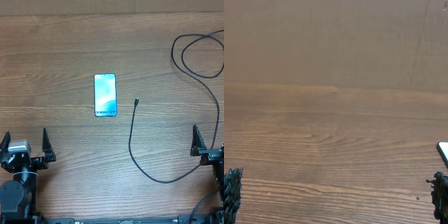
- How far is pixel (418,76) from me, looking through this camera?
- Looks like 57.7cm.
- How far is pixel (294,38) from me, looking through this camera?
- Looks like 55.6cm.
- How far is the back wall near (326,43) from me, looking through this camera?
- Looks like 55.4cm.
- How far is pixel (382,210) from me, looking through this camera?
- Looks like 26.4cm.
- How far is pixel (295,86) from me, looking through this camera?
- Looks like 61.7cm.
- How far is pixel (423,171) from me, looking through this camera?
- Looks like 32.1cm.
